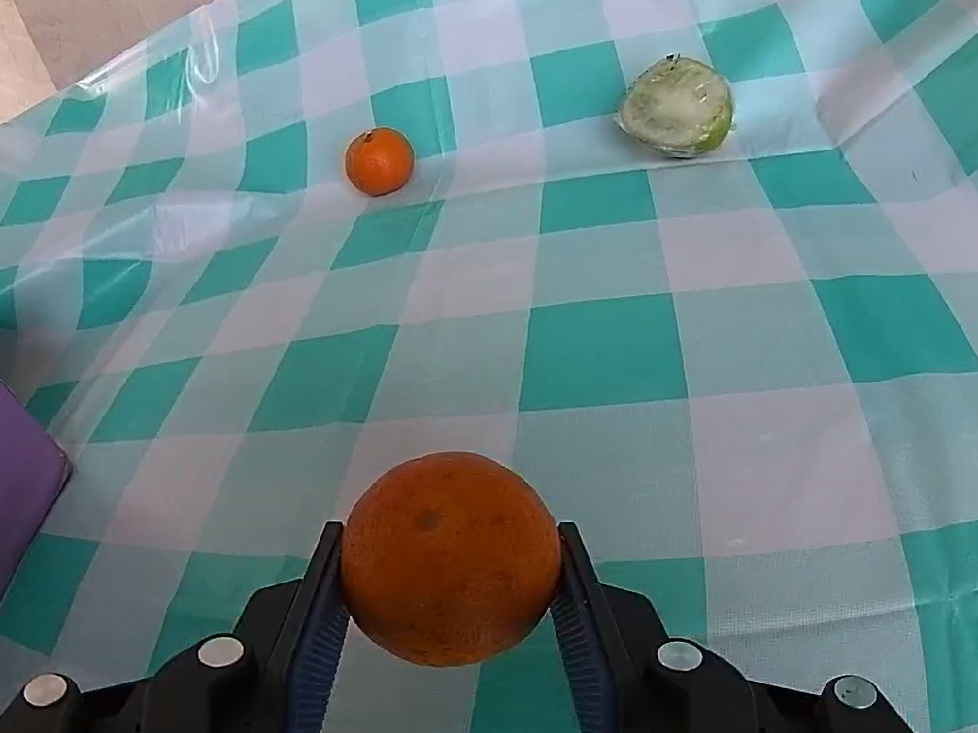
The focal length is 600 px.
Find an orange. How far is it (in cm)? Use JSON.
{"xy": [449, 553], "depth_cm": 9.7}
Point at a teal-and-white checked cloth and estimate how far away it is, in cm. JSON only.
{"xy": [870, 386], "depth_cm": 16.0}
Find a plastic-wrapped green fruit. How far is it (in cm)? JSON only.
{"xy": [676, 106], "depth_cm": 27.2}
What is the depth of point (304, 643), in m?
0.082
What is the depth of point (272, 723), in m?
0.067
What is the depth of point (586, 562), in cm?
10.2
